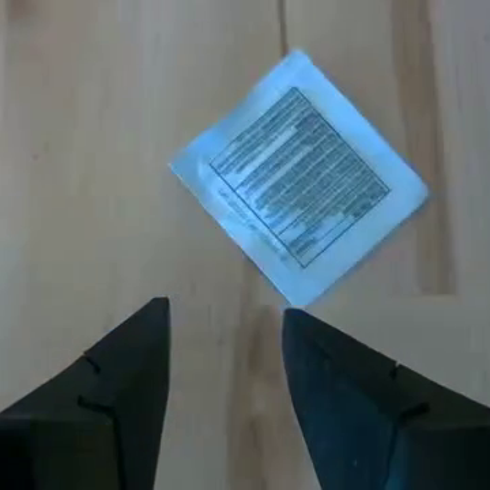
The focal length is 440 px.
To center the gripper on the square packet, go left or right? Right
